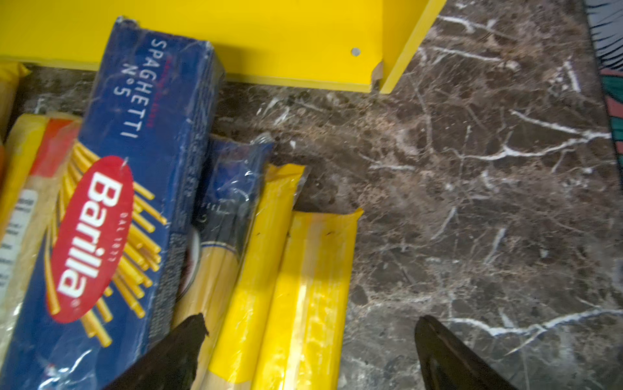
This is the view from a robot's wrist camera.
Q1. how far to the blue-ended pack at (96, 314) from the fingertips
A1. 12.0 cm

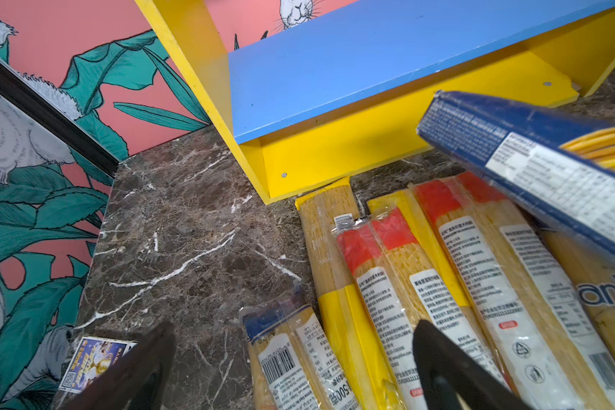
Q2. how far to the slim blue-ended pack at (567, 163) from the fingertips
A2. 16.5 cm

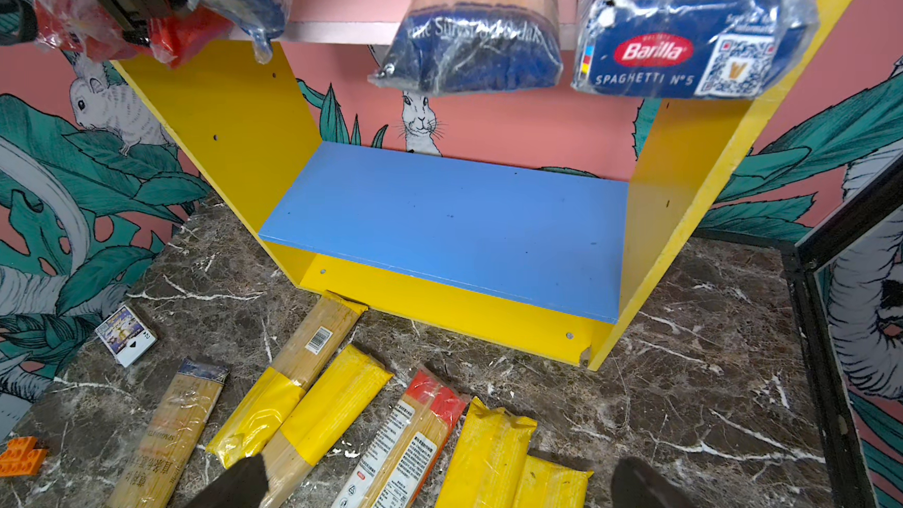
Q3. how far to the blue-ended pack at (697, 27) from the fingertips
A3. 16.1 cm

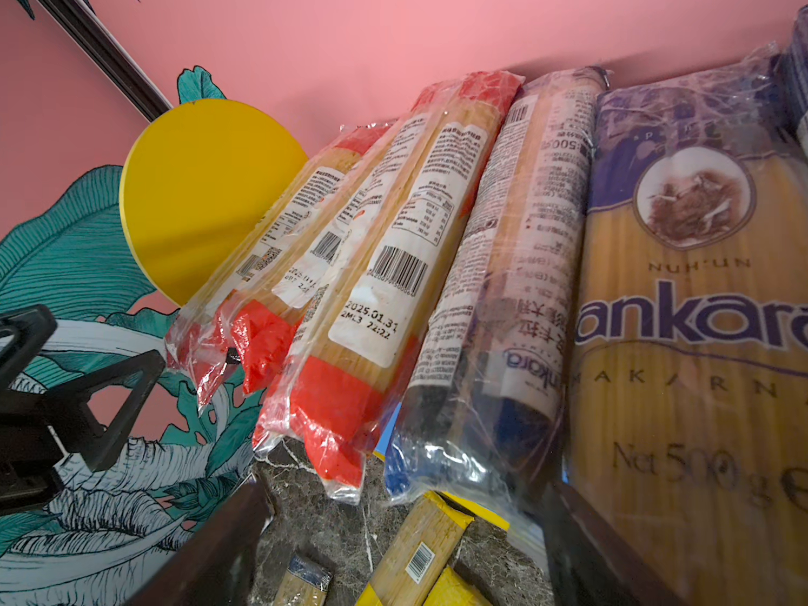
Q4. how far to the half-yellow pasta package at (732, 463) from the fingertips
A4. 8.4 cm

